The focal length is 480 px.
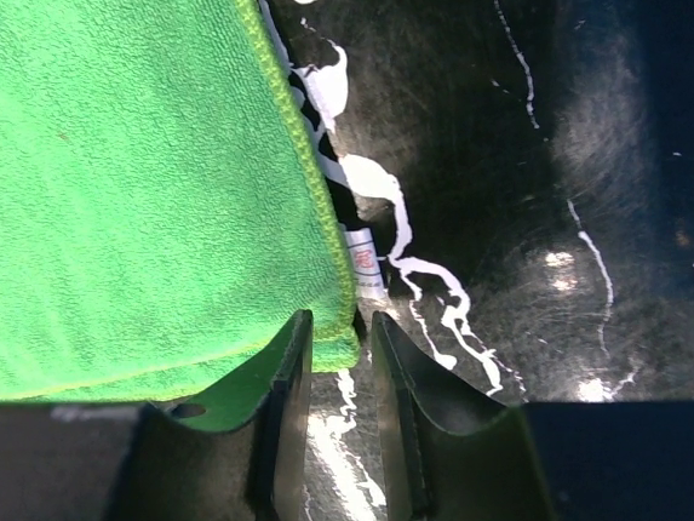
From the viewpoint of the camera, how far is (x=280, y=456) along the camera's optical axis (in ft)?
0.273

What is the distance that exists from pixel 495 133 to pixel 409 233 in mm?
39

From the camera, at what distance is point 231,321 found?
17.5cm

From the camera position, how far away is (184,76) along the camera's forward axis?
0.142m

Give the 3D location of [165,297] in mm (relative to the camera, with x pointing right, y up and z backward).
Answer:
(-69, -14, -180)

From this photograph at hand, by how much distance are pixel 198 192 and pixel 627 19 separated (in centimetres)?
12.9

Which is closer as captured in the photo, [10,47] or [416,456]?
[416,456]

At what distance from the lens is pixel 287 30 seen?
13.2cm

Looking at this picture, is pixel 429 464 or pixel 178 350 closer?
pixel 429 464

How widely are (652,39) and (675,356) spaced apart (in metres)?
0.092

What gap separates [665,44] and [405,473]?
0.371ft

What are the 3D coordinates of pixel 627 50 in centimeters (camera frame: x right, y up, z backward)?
(6.8, 5.1, -11.3)

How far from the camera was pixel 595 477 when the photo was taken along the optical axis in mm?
31

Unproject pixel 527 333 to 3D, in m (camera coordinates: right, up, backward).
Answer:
(0.058, -0.024, -0.153)

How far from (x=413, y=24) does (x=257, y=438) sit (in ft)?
0.355

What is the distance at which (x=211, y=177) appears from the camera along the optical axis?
154 millimetres

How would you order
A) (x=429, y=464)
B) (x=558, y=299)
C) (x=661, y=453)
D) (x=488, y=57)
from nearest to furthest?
(x=661, y=453), (x=429, y=464), (x=488, y=57), (x=558, y=299)

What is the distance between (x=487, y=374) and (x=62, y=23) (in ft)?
0.584

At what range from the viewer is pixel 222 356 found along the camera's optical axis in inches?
7.20

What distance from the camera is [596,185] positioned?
128 mm

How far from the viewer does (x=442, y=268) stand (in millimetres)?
151

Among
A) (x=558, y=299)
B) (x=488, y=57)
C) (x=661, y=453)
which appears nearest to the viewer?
(x=661, y=453)

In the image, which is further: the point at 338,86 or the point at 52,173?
the point at 52,173
